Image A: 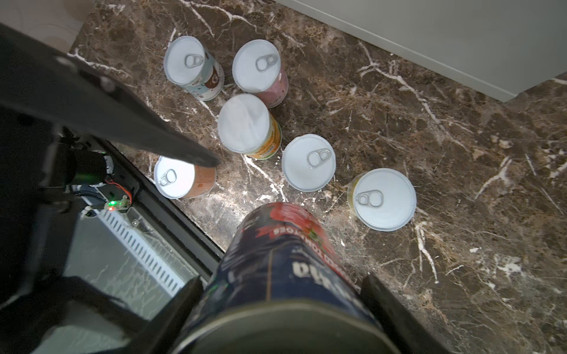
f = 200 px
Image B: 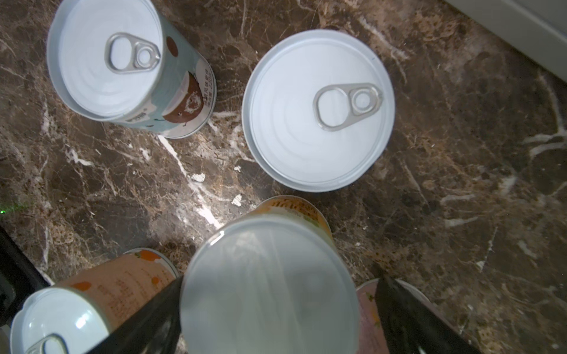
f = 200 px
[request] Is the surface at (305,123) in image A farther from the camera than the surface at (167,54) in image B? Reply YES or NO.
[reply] YES
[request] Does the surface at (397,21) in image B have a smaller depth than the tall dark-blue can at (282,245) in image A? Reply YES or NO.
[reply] NO
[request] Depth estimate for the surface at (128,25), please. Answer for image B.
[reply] 11.1 centimeters
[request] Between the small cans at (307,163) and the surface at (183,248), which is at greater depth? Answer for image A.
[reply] the surface at (183,248)
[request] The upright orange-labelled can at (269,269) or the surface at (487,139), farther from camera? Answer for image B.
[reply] the surface at (487,139)
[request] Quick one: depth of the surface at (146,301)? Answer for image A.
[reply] 37.8 centimeters
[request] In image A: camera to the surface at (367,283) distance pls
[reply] 7.8 centimeters
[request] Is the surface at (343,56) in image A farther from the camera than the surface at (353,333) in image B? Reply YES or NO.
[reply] YES
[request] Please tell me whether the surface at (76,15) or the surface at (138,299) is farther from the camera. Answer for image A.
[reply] the surface at (76,15)
